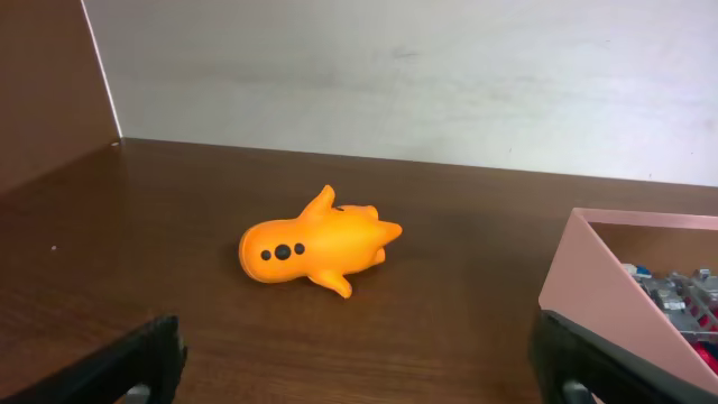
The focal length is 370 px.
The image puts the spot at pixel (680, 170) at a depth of 56 centimeters.
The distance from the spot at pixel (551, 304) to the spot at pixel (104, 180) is 59 centimeters.
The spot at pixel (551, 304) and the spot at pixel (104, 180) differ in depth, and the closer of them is the spot at pixel (551, 304).
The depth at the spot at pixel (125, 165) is 58 centimeters.
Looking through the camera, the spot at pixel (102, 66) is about 62 centimeters away.
